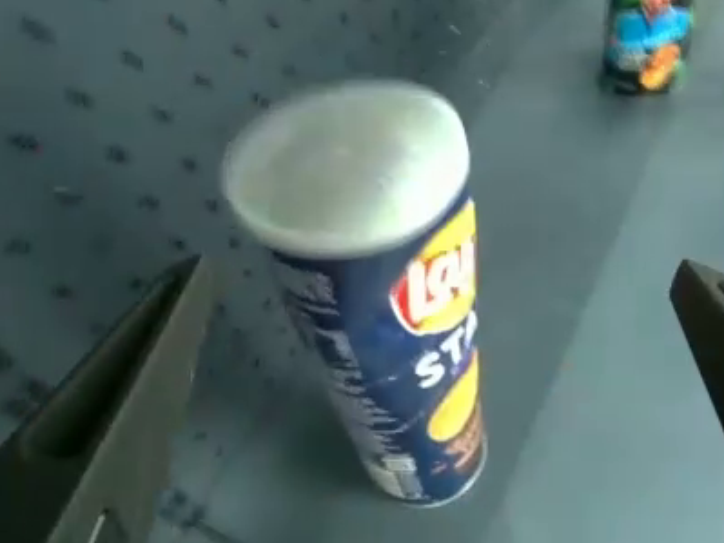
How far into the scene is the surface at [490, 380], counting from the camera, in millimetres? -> ~356 mm.
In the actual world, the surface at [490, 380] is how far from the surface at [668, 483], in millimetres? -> ~111 mm.
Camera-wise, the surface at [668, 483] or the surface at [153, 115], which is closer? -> The surface at [153, 115].
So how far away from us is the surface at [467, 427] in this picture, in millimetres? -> ~259 mm.
